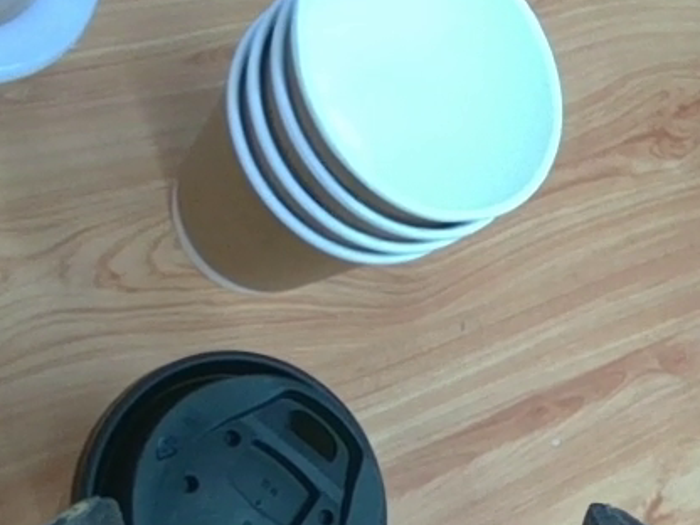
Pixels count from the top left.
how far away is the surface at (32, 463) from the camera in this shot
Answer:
0.358 m from the camera.
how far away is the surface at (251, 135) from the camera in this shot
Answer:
0.318 m from the camera.
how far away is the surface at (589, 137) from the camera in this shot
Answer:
0.522 m from the camera.
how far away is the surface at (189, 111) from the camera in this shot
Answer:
0.424 m from the camera.
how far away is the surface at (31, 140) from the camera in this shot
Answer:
0.391 m from the camera.
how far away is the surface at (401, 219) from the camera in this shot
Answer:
0.307 m from the camera.
